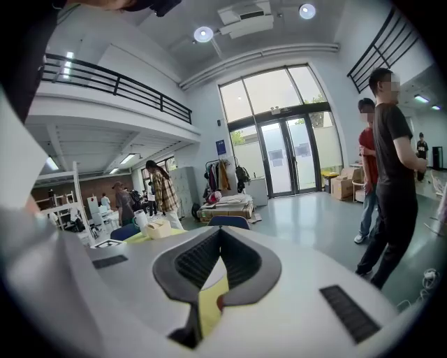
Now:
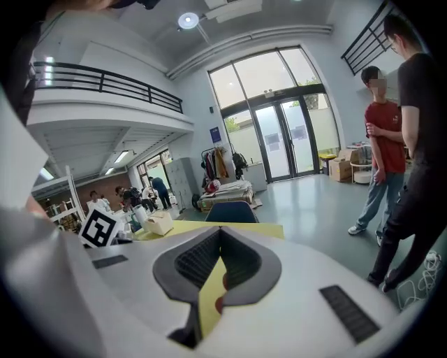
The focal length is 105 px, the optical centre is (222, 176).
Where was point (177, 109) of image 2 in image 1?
[186, 119]
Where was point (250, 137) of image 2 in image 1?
[254, 152]
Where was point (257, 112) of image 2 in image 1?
[263, 128]
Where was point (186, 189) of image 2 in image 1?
[187, 198]
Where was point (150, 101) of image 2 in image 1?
[161, 109]
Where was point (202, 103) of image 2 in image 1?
[210, 116]
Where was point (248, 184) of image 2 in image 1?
[249, 198]
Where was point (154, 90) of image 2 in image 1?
[166, 99]
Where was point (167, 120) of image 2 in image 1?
[176, 129]
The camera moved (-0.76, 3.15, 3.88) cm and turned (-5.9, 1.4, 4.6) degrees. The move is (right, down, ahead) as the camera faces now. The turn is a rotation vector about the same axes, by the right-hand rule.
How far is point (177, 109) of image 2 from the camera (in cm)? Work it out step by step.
Match in image 1: (186, 119)
Lens distortion: too large to triangulate
Depth ≈ 302.9 cm
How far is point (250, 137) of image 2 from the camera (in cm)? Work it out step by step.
Match in image 1: (254, 152)
Lens distortion: small
Without the rotation = (254, 152) rotated by (5.9, -1.4, -4.6) degrees = (250, 138)
Shift in y = 138 - 137 = 1 px, too small to triangulate
Depth ≈ 309.5 cm
